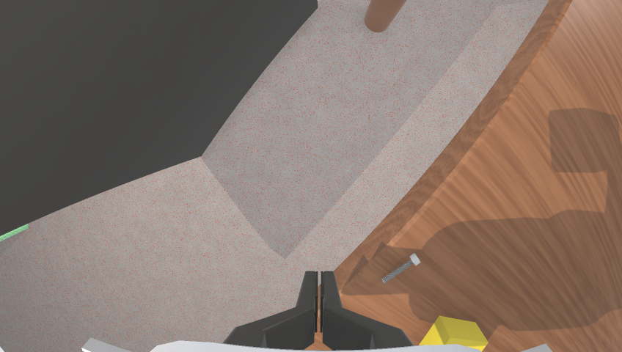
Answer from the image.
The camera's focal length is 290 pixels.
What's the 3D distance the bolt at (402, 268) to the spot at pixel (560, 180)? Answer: 0.104 m
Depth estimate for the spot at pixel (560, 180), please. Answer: 0.119 m
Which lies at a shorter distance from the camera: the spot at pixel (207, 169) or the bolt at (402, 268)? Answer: the bolt at (402, 268)
